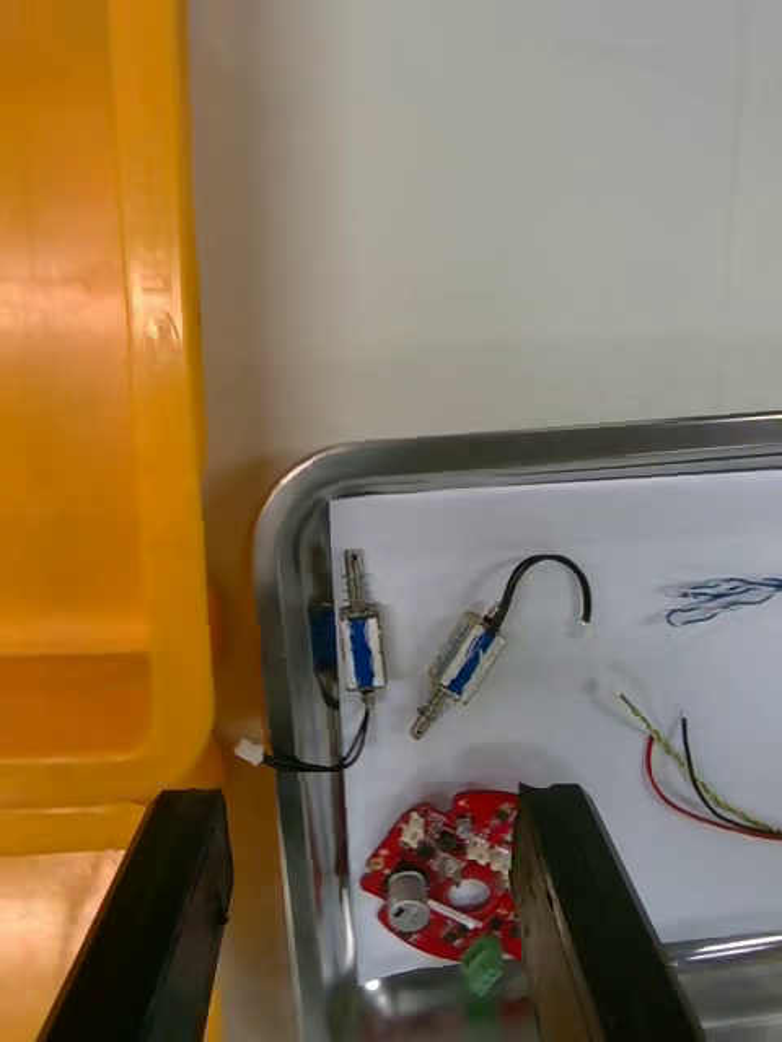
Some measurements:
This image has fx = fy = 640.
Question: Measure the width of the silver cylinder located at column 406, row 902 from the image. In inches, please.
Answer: 0.6 in

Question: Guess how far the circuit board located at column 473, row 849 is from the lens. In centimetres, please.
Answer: 25.3 cm

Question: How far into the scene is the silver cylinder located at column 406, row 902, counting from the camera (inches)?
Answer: 9.7 in

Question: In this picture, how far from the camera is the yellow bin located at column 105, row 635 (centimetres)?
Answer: 24.1 cm

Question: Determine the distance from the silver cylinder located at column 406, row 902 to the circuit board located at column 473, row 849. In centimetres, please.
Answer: 3.3 cm

